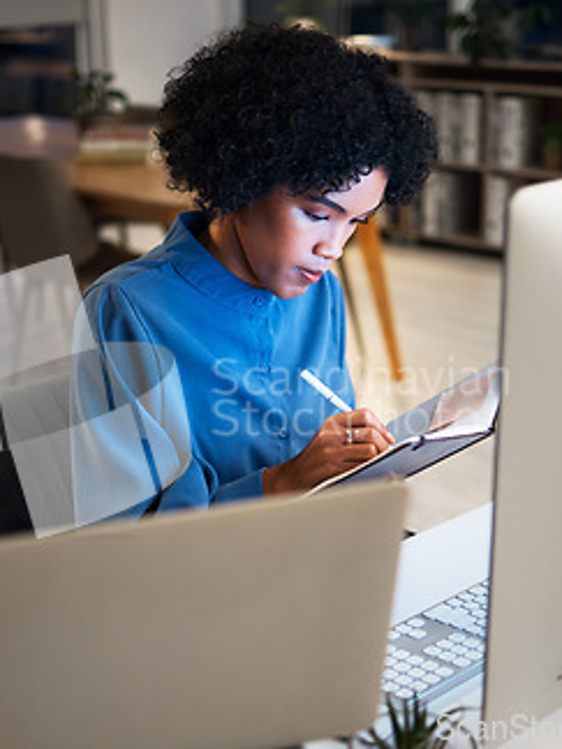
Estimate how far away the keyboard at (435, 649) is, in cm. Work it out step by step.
Opposite edges: (487, 581), (385, 693)
Real size ≈ 14.3 cm
Size in pixels = √((487 - 385)² + (693 - 581)²) = 151 px
Focal length ≈ 1200 px
Depth = focal length · real size / size in pixels = 1200 · 14.3 / 151 = 113.6 cm
